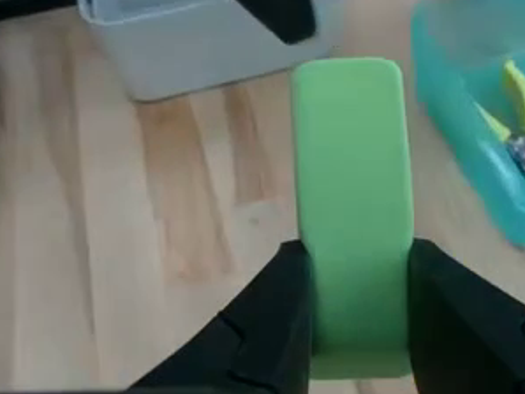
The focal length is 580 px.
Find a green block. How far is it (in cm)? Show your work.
Pixel: (347, 99)
Endpoints: (347, 58), (363, 376)
Apparent size = sqrt((363 - 347)**2 + (376 - 58)**2) = 318 px
True size ~ 5.8 cm
Distance = focal length * true size / apparent size = 580 * 5.8 / 318 = 10.6 cm
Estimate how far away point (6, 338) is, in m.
0.330
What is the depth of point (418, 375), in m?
0.102
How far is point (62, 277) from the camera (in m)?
0.355
